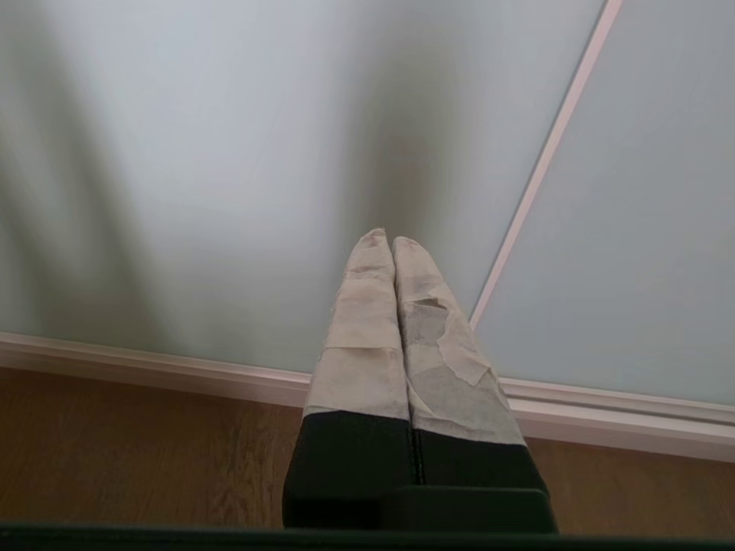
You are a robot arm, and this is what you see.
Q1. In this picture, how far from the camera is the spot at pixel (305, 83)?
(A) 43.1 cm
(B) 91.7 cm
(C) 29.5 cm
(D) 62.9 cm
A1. (A) 43.1 cm

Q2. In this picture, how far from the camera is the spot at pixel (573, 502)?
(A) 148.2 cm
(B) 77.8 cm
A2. (B) 77.8 cm

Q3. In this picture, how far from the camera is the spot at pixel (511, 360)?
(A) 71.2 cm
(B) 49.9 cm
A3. (A) 71.2 cm

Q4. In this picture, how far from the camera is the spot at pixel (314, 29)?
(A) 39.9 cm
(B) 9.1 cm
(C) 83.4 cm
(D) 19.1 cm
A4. (A) 39.9 cm

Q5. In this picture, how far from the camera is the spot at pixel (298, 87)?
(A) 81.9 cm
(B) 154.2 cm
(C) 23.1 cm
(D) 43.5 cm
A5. (D) 43.5 cm

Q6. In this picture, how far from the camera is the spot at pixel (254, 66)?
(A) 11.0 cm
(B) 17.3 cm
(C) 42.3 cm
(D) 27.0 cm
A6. (C) 42.3 cm

